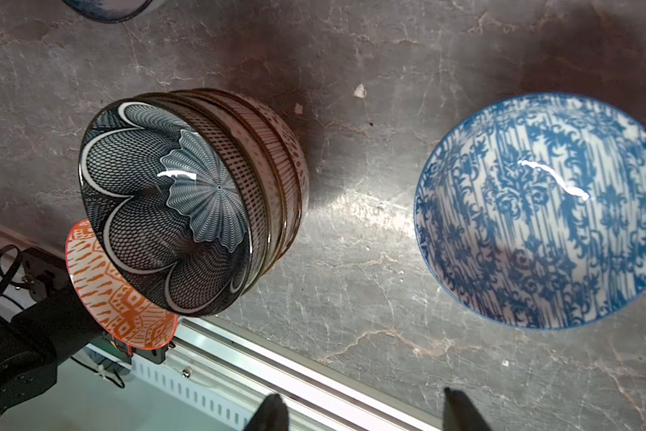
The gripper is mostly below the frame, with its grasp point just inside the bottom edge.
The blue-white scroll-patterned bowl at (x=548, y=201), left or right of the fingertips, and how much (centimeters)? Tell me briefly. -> Should be 11.1 cm right.
